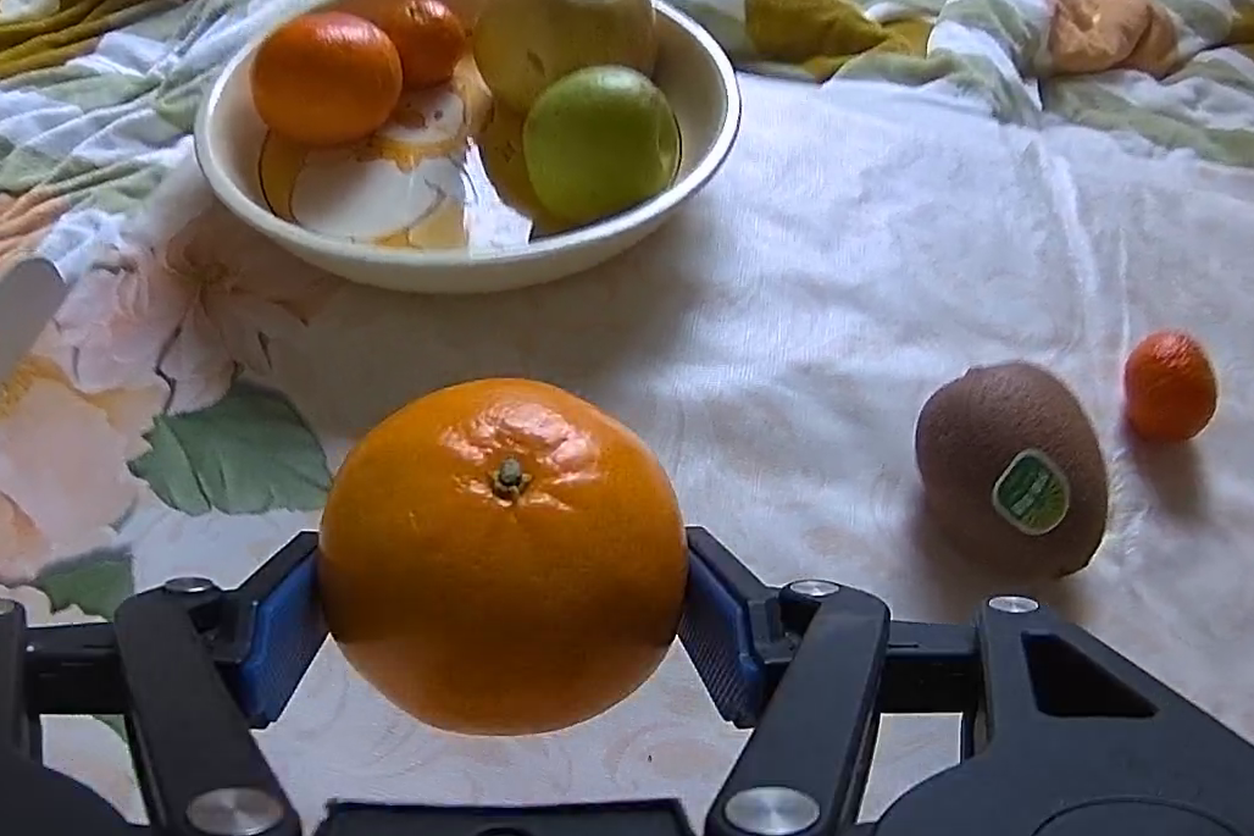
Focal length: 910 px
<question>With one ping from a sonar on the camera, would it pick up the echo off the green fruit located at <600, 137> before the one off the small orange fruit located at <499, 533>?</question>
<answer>No.</answer>
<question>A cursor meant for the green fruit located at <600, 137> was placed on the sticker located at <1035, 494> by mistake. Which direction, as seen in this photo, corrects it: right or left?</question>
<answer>Left.</answer>
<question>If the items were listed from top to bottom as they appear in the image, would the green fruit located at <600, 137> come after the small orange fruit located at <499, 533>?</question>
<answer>No.</answer>
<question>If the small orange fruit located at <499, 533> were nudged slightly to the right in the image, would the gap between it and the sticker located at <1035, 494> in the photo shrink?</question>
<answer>Yes.</answer>
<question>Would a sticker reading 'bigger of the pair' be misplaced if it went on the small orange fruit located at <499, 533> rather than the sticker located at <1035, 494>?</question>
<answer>No.</answer>
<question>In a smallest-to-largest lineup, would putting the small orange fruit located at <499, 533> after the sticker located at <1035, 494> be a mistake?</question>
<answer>No.</answer>
